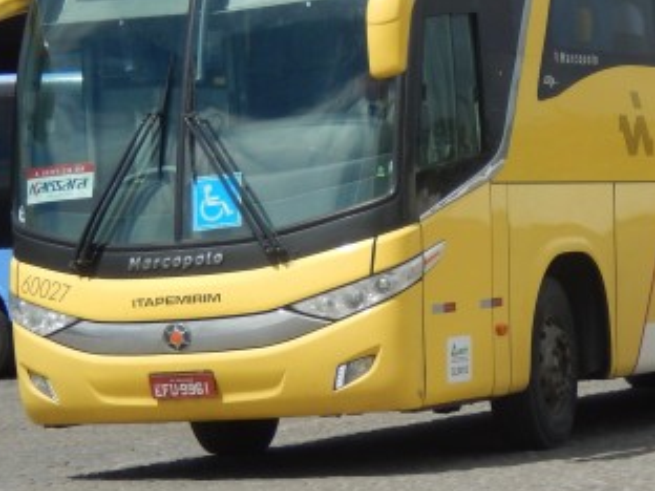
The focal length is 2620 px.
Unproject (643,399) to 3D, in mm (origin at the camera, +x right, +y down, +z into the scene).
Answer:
(2467, 1206, 20459)

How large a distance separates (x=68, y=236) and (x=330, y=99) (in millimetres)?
1690

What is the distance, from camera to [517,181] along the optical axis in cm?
1470

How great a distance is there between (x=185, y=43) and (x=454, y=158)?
1.58m

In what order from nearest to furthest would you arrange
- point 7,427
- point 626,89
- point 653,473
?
1. point 653,473
2. point 626,89
3. point 7,427

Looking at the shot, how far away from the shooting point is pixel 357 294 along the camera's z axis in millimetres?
13579

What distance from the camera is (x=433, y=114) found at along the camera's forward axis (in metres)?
14.0

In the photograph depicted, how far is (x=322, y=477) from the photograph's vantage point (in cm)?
1420

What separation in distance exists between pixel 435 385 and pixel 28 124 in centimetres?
280

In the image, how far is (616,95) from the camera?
52.3 ft

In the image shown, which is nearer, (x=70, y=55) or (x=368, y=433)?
(x=70, y=55)

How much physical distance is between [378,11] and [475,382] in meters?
2.32

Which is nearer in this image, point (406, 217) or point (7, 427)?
point (406, 217)

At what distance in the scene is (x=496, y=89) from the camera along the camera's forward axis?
14.5 metres

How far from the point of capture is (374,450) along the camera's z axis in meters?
16.0

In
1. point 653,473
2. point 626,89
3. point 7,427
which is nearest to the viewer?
point 653,473

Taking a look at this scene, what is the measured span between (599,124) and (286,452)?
287 centimetres

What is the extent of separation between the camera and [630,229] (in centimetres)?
1615

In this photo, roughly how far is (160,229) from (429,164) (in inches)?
58.2

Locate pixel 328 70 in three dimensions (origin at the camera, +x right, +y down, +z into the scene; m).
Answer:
(0.00, -0.92, 13.81)

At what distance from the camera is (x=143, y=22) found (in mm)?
14354

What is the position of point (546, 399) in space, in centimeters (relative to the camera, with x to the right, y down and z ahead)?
(126, 89, 1511)

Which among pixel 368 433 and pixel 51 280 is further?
pixel 368 433
